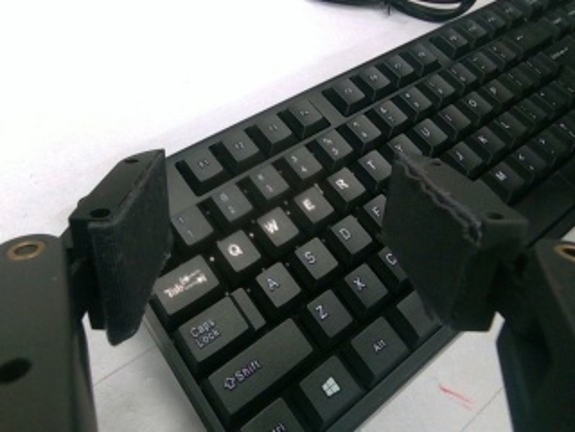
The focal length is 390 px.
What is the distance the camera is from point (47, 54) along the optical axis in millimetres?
204

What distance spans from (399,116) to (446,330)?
0.333 ft

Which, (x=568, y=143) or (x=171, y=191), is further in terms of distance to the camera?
(x=568, y=143)

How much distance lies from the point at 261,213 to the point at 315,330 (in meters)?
0.05

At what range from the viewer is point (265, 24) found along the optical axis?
248mm

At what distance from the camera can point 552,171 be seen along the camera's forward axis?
0.21 metres

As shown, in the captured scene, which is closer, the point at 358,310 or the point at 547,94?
the point at 358,310

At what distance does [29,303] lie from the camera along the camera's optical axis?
0.192 ft

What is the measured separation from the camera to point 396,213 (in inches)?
4.19

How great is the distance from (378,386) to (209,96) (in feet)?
0.53

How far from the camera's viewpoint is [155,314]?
0.448 ft

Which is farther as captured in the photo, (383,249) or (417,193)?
(383,249)

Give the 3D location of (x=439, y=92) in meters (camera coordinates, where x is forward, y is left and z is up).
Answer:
(0.210, -0.078, 0.064)

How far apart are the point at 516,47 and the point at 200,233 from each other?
0.22m

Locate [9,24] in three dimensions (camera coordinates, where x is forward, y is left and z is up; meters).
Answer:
(0.209, 0.160, 0.111)

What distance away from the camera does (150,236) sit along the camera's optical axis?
0.09 metres

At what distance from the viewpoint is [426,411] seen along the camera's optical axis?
15.4cm
